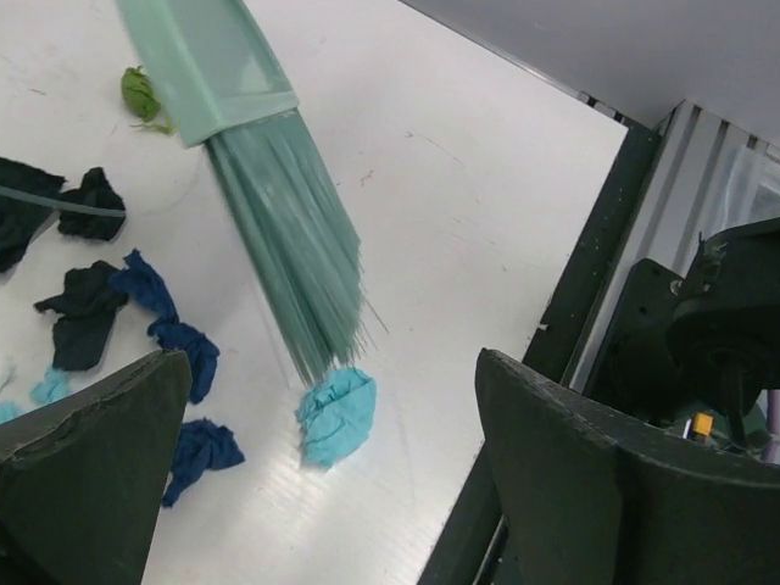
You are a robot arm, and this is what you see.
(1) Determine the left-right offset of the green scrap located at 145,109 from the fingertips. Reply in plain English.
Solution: About 0.144 m left.
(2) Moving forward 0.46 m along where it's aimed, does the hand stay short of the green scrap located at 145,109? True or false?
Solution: false
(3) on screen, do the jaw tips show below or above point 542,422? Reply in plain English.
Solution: In the image, the jaw tips are above point 542,422.
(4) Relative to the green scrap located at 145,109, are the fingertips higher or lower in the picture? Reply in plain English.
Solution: In the picture, the fingertips appear lower than the green scrap located at 145,109.
